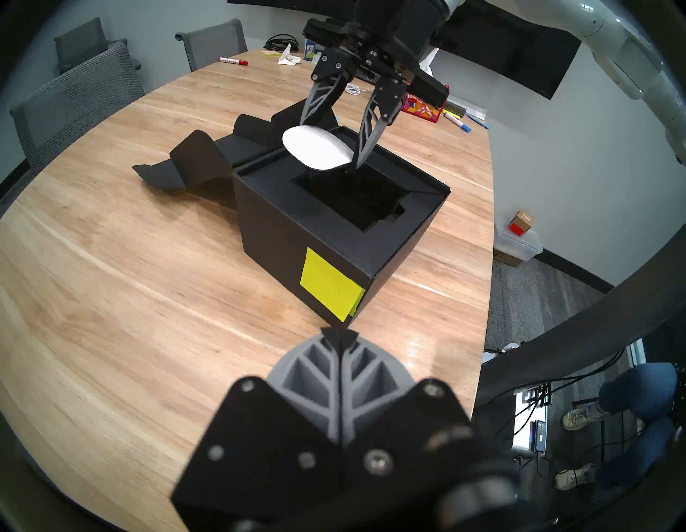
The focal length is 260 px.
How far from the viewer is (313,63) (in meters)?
1.104

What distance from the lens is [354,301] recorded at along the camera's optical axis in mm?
301

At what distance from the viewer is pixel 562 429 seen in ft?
3.551

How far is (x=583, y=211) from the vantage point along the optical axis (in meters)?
1.391

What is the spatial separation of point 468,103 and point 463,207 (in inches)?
35.10

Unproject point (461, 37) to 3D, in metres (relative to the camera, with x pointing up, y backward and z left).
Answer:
(0.959, -0.922, -0.504)

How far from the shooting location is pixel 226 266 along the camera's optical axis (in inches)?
15.76

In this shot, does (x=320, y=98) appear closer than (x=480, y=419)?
Yes

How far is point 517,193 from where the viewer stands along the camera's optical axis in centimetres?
147.6

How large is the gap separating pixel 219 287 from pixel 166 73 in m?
2.104

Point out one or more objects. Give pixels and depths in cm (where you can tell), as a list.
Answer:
- yellow-green sticky note (330, 289): 31.9 cm
- black box (289, 237): 31.2 cm
- white mouse (315, 152): 22.4 cm
- red patterned tissue box (425, 109)

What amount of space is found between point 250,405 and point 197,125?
0.769 meters

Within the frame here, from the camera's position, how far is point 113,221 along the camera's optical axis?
15.88 inches

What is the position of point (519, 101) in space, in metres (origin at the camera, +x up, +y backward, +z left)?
(0.805, -1.113, -0.879)

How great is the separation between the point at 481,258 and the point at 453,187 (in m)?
0.239

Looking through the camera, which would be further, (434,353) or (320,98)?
(434,353)

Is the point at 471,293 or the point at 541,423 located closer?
the point at 471,293

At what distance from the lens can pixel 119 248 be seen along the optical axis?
377 millimetres
